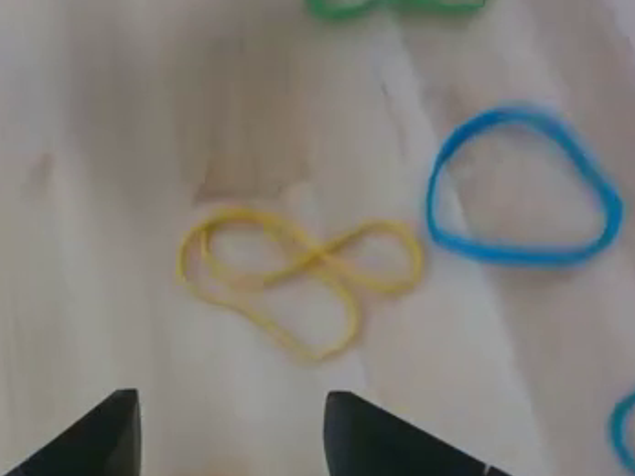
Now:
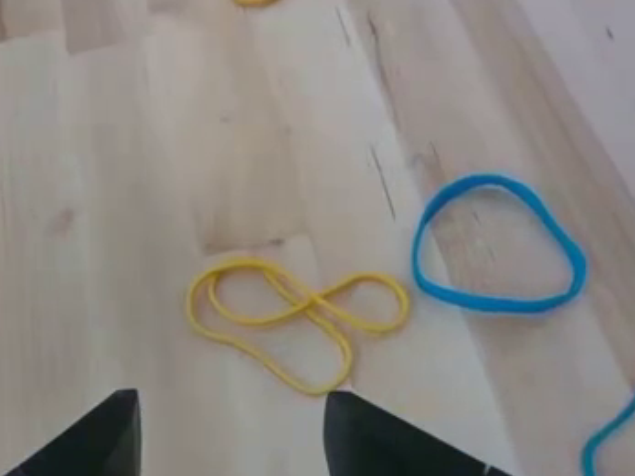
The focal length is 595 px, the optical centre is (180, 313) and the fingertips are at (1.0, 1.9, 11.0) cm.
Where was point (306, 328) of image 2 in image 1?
[310, 286]
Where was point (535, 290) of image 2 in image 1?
[563, 238]
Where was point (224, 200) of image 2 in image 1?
[217, 143]
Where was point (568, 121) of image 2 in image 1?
[606, 43]
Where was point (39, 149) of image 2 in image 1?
[12, 88]
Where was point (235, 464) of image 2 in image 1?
[234, 438]
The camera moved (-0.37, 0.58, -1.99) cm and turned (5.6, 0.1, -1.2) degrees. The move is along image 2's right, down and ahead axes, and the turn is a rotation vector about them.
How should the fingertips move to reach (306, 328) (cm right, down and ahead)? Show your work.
Same point in image 1: (310, 286)
Lens distortion: small
With the camera's turn undone = (310, 286) rotated by (-5.6, -0.1, 1.2) degrees = (309, 347)
Disparity in y = 347 - 328 = 19 px
Pixels from centre = 347 - 313 = 34 px
Depth = (focal length * move down - pixels from centre * move ahead) / disparity = (595 * 0.58 - 34 * (-1.99)) / 19 = (345.1 - (-67.66)) / 19 = 412.76 / 19 = 21.7 cm
Right of the camera = (x - centre x) * depth / focal length = (306 - 180) * 21.7 / 595 = 4.6 cm
Down from the camera = (y - centre y) * depth / focal length = (328 - 313) * 21.7 / 595 = 0.5 cm
Offset = (right, down, depth) - fingertips = (4.6, 0.5, 21.7) - (1.0, 1.9, 11.0) = (3.6, -1.4, 10.7) cm
If I closed now, would that point be between the fingertips? no
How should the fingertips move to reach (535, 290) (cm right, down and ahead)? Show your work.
Same point in image 1: (563, 238)
Lens distortion: small
With the camera's turn undone = (563, 238) rotated by (-5.6, -0.1, 1.2) degrees = (560, 305)
Disparity in x = 560 - 535 = 25 px
Pixels from centre = 560 - 180 = 380 px
Depth = (focal length * move right - pixels from centre * move ahead) / disparity = (595 * (-0.37) - 380 * (-1.99)) / 25 = (-220.15 - (-756.2)) / 25 = 536.05 / 25 = 21.4 cm
Right of the camera = (x - centre x) * depth / focal length = (535 - 180) * 21.4 / 595 = 12.8 cm
Down from the camera = (y - centre y) * depth / focal length = (290 - 313) * 21.4 / 595 = -0.8 cm
Offset = (right, down, depth) - fingertips = (12.8, -0.8, 21.4) - (1.0, 1.9, 11.0) = (11.8, -2.7, 10.4) cm
If I closed now, would that point be between the fingertips? no
